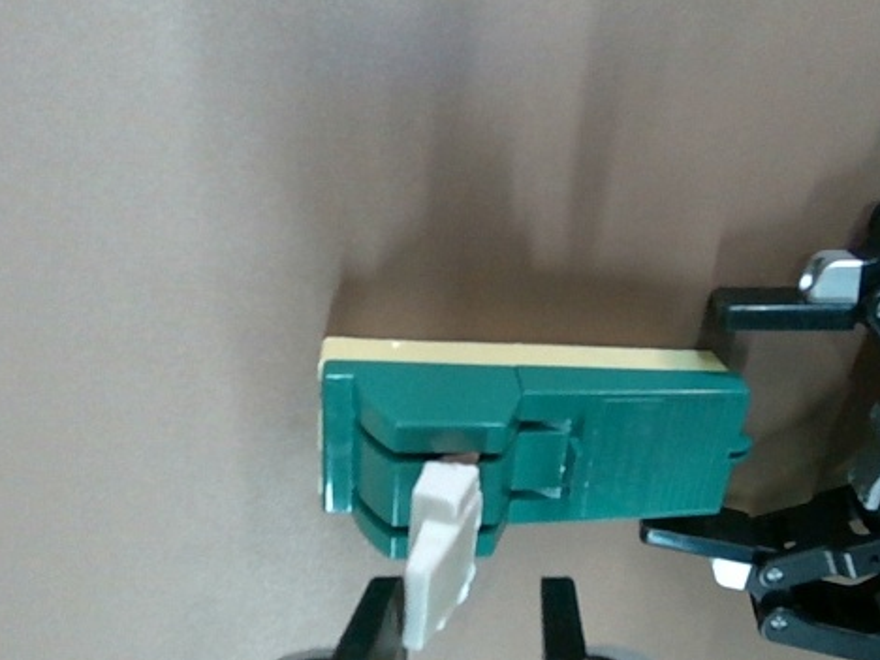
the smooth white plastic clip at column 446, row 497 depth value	0.16 m.
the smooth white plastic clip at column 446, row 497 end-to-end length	0.04 m.
